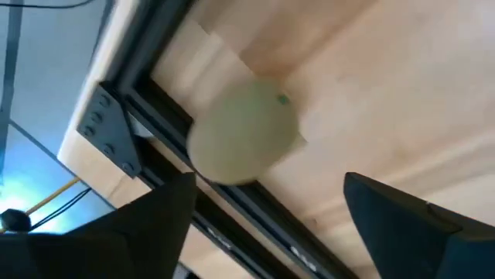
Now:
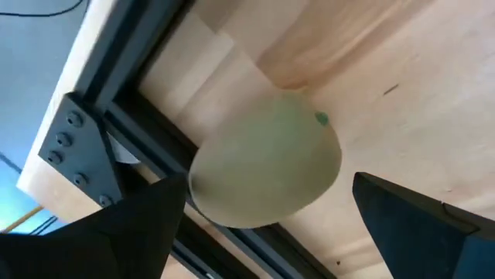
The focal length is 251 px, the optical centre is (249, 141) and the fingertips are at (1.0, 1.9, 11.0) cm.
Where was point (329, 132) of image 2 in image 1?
[289, 109]
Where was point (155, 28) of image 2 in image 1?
[163, 32]
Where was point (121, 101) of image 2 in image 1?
[139, 88]
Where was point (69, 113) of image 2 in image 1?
[100, 96]
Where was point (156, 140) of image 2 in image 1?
[165, 117]
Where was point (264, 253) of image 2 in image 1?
[252, 211]
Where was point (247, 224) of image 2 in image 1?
[230, 178]
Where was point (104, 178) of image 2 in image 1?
[125, 149]
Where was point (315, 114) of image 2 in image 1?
[277, 97]
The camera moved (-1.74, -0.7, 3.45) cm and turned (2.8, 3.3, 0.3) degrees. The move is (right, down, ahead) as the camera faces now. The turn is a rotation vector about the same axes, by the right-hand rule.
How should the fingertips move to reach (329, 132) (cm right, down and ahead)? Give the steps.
Match in image 1: (289, 109)
Lens distortion: small
Without the rotation = (289, 109) rotated by (-2.8, -3.3, -0.3) degrees = (274, 121)
Disparity in x = 274 − 329 = -55 px
Pixels from centre = 274 − 249 = 25 px
Depth = (focal length × move right − pixels from centre × move ahead) ÷ disparity = (251 × (-1.74) − 25 × 3.45) ÷ (-55) = (-436.74 − 86.25) ÷ (-55) = -522.99 ÷ (-55) = 9.5 cm
Right of the camera = (x − centre x) × depth ÷ focal length = (329 − 249) × 9.5 ÷ 251 = 3.0 cm
Down from the camera = (y − centre y) × depth ÷ focal length = (132 − 141) × 9.5 ÷ 251 = -0.3 cm
From the fingertips = (right, down, depth) − fingertips = (3.0, -0.3, 9.5) − (1.0, 1.9, 11.0) = (2.0, -2.2, -1.5) cm
Between the fingers? no
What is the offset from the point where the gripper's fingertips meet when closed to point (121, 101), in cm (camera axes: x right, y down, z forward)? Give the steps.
Match in image 1: (139, 88)
Lens distortion: small
Without the rotation = (139, 88) rotated by (-2.8, -3.3, -0.3) degrees = (122, 100)
Disparity in x = 122 − 121 = 1 px, too small to triangulate
Estimated depth ≈ 12.8 cm
Right of the camera = (x − centre x) × depth ÷ focal length = (121 − 249) × 12.8 ÷ 251 = -6.5 cm
Down from the camera = (y − centre y) × depth ÷ focal length = (101 − 141) × 12.8 ÷ 251 = -2.0 cm
From the fingertips = (right, down, depth) − fingertips = (-6.5, -2.0, 12.8) − (1.0, 1.9, 11.0) = (-7.5, -3.9, 1.8) cm
Between the fingers? no
